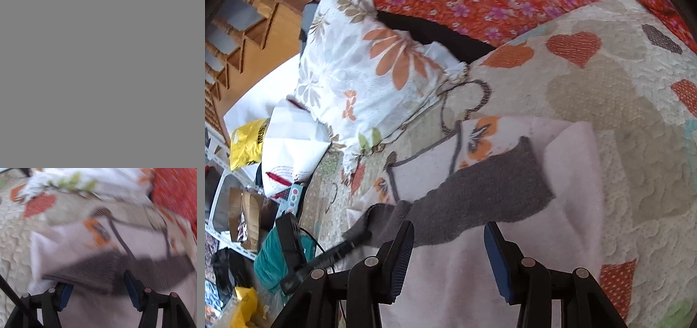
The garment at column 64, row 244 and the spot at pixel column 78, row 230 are 1.6 inches apart.
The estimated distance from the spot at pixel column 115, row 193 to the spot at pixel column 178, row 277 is 11.2 inches.
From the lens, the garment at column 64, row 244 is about 6.2 inches away.
